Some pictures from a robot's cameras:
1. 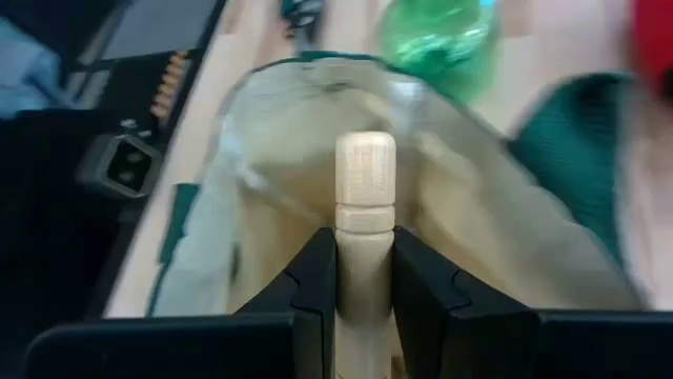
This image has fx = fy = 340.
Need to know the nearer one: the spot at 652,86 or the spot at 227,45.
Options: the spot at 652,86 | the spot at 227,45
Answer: the spot at 652,86
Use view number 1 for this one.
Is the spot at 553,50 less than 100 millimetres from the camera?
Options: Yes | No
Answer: No
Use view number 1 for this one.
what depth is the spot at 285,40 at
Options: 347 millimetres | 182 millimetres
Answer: 347 millimetres
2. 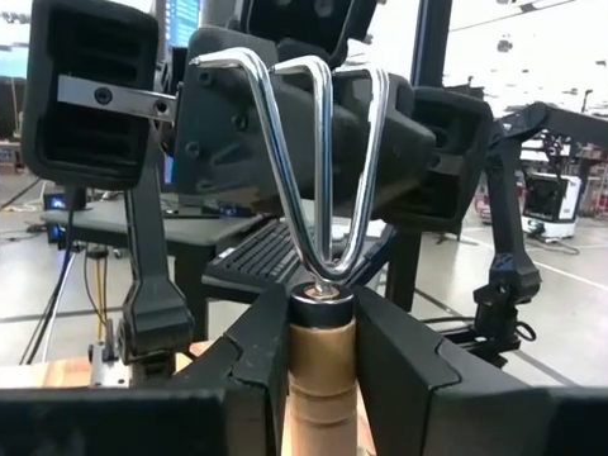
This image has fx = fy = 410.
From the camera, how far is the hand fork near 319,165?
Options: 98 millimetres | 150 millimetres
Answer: 98 millimetres
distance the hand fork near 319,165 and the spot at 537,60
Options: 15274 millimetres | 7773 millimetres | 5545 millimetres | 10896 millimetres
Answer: 5545 millimetres
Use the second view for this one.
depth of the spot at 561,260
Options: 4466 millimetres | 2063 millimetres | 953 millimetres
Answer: 4466 millimetres
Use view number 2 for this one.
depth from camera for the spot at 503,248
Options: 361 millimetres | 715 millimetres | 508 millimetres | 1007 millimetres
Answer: 715 millimetres
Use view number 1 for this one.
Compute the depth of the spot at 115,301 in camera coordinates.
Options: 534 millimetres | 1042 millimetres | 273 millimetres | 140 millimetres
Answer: 273 millimetres
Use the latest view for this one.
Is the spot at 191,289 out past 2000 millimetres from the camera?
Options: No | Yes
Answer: No
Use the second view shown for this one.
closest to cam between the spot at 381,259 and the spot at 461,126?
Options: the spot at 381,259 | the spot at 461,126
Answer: the spot at 461,126
